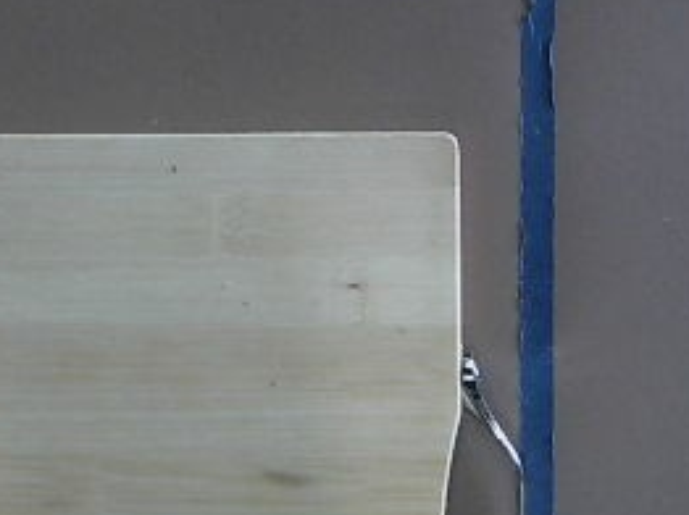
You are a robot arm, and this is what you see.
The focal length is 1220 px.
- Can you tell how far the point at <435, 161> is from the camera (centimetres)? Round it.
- 34 centimetres
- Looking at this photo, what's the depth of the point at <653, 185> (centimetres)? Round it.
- 35 centimetres
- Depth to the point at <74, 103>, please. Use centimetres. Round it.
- 36 centimetres
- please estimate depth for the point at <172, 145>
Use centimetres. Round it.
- 35 centimetres
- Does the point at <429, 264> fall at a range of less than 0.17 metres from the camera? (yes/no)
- no
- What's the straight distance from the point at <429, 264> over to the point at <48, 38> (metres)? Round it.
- 0.13 metres
